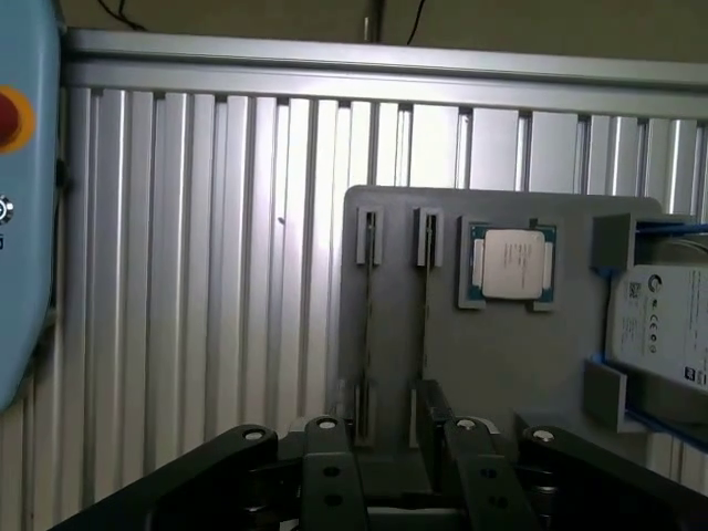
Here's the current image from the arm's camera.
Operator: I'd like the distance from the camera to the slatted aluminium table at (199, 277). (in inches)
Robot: 11.3 inches
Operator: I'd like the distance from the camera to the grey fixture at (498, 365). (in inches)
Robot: 11.1 inches
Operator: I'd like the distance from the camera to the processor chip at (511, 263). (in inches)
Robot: 10.5 inches
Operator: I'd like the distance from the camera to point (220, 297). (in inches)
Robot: 11.3 inches
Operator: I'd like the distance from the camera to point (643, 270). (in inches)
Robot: 9.7 inches
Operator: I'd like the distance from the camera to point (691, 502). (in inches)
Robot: 3.0 inches
